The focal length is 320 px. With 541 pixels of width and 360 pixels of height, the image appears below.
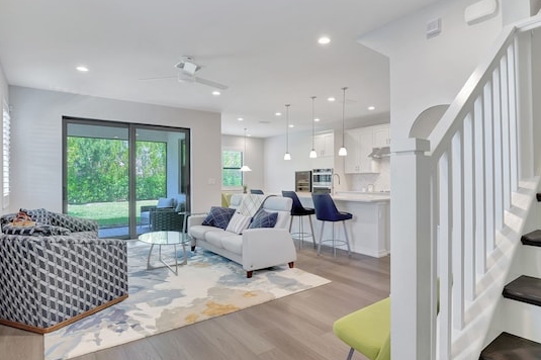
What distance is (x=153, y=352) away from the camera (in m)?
2.27

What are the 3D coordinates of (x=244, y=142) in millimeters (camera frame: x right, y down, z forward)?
(-869, -1277, 10718)

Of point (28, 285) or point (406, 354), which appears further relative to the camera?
point (28, 285)

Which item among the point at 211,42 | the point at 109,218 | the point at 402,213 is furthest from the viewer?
the point at 109,218

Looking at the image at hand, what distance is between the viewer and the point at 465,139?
4.20ft

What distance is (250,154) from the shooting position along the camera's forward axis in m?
10.8

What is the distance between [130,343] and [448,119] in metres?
2.55

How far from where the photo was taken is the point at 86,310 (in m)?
2.84

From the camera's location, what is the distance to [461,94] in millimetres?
1188

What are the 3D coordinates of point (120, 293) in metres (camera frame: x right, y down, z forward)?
(-1.47, 1.13, 3.19)

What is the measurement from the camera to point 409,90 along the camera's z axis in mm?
2914

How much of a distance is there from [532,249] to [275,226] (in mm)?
2954

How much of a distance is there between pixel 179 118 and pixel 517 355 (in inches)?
261

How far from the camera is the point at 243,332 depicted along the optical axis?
2522mm

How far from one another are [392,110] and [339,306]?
1.96 metres

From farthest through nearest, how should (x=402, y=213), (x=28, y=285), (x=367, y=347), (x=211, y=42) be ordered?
(x=211, y=42), (x=28, y=285), (x=367, y=347), (x=402, y=213)

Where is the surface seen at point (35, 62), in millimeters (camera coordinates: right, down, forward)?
(-2990, -1505, 4186)

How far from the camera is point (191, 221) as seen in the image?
17.5 feet

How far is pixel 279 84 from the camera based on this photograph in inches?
197

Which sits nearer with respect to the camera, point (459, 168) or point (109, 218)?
point (459, 168)

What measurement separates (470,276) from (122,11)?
130 inches

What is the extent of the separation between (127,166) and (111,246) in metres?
3.53

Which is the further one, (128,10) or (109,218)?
(109,218)
